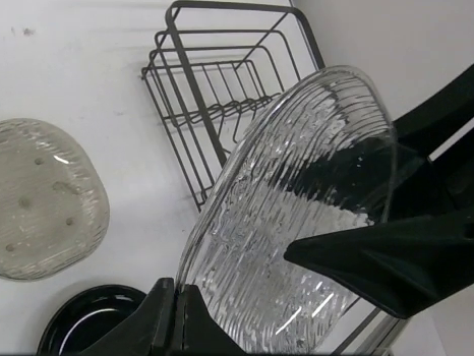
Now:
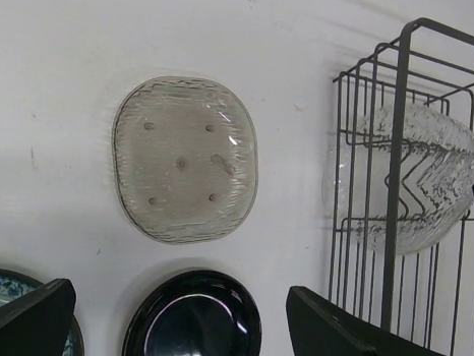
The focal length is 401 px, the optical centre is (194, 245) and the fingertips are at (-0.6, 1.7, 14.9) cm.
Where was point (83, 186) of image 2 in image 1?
out of view
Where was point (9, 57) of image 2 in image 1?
out of view
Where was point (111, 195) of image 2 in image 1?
out of view
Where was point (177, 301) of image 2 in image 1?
[74, 329]
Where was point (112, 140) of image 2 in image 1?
out of view
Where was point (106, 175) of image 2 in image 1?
out of view
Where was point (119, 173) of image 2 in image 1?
out of view
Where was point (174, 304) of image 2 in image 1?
[72, 333]
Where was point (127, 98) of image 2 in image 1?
out of view
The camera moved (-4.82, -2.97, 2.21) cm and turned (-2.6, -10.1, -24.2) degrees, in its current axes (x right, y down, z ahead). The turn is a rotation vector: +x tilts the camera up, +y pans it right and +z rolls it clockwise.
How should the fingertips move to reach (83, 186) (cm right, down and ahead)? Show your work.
In image 1: out of view, so can't triangulate
Estimated depth ≈ 32.7 cm
Right of the camera = (x − centre x) × depth / focal length = (83 − 194) × 32.7 / 401 = -9.1 cm
Down from the camera = (y − centre y) × depth / focal length = (186 − 245) × 32.7 / 401 = -4.8 cm
Offset = (right, down, depth) − fingertips = (-9.1, -4.8, 32.7) − (-0.6, 1.7, 14.9) = (-8.5, -6.5, 17.8) cm
If I closed now, would that point be between the fingertips? no
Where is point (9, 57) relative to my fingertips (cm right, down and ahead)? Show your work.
In image 1: out of view, so can't triangulate
Estimated depth ≈ 29.2 cm
Right of the camera ≈ -13.6 cm
Down from the camera ≈ -13.9 cm
Offset = (right, down, depth) − fingertips = (-13.6, -13.9, 29.2) − (-0.6, 1.7, 14.9) = (-13.0, -15.6, 14.3) cm
If I closed now, would that point be between the fingertips? no
